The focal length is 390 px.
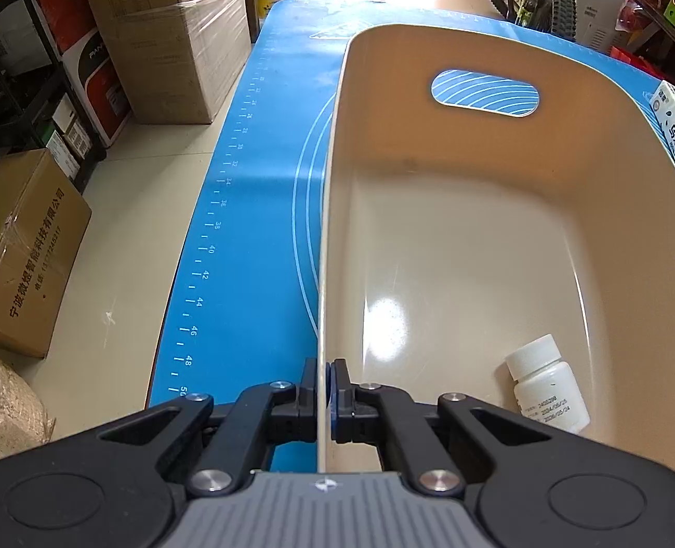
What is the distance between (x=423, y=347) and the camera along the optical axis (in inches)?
8.55

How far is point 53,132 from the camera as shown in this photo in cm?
66.6

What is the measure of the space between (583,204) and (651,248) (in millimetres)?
78

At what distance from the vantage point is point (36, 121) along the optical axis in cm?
61.0

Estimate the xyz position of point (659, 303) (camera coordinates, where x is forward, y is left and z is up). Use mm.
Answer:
(170, -190, -17)

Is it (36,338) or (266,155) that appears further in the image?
(36,338)

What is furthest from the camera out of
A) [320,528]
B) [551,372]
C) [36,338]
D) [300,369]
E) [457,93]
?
[36,338]

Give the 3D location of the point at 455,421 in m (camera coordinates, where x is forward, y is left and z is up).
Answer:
(0.078, -0.026, -0.032)

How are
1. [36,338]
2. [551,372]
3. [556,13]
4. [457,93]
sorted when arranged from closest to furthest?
[551,372], [457,93], [556,13], [36,338]

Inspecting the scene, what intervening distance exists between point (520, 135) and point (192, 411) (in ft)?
0.873

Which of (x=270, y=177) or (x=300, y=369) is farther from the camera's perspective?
(x=270, y=177)

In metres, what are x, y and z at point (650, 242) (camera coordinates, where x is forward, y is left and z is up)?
(0.179, -0.190, 0.019)

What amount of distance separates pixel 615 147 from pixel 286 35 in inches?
14.03

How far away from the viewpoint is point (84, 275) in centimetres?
72.2

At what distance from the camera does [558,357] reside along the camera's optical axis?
0.185m

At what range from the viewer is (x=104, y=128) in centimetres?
85.3

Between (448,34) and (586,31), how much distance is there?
1456 mm

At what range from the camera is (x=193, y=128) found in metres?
0.925

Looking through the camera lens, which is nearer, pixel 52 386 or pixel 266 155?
pixel 266 155

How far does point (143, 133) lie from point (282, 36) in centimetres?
72.5

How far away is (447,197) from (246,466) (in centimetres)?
24.2

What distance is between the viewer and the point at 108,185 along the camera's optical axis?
0.837 m

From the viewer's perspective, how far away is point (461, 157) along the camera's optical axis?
0.878 feet
